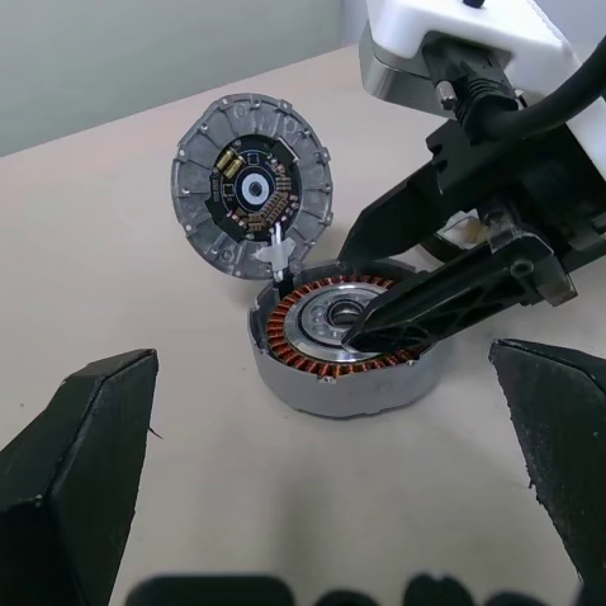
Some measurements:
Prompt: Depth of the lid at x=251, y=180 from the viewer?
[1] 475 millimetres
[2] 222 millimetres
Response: 2

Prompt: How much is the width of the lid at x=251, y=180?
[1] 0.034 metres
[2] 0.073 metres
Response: 2

